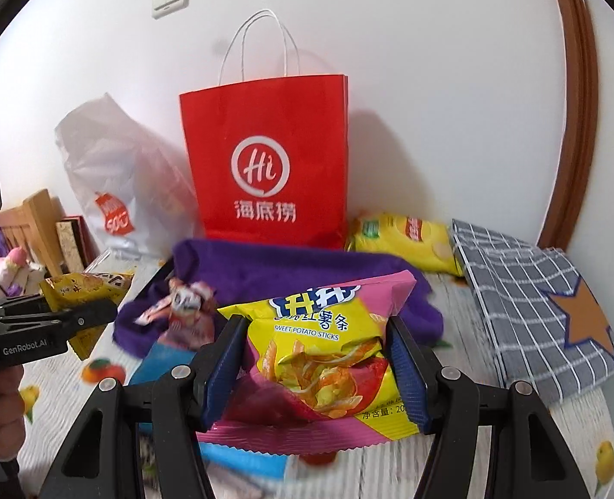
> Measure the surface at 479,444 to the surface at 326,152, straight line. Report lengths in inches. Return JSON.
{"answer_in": 14.1}
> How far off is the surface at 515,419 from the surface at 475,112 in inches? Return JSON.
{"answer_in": 18.4}
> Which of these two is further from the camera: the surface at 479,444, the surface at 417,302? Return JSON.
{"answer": "surface at 417,302"}
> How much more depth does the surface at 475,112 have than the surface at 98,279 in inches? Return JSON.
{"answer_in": 7.1}
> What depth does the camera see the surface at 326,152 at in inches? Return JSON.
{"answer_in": 12.0}
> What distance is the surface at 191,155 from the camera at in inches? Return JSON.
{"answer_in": 13.5}
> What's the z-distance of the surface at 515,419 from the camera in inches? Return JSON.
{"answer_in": 1.8}
